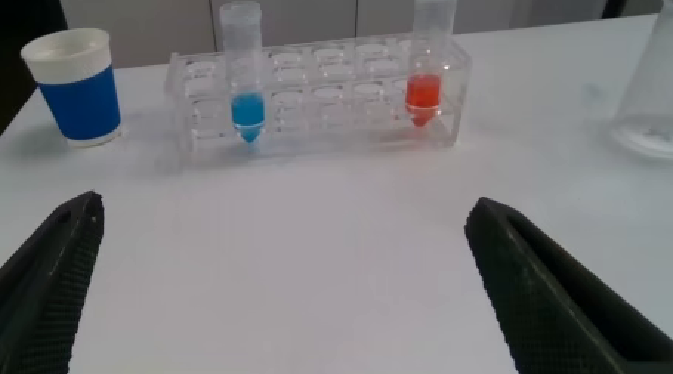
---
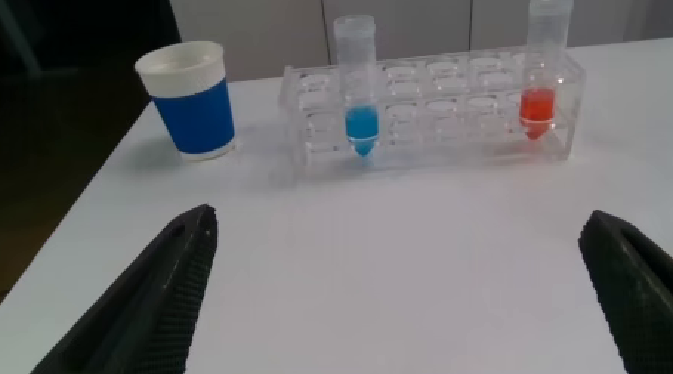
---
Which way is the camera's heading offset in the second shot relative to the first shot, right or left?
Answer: left
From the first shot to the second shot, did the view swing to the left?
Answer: yes
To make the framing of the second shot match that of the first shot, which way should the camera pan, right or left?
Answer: right
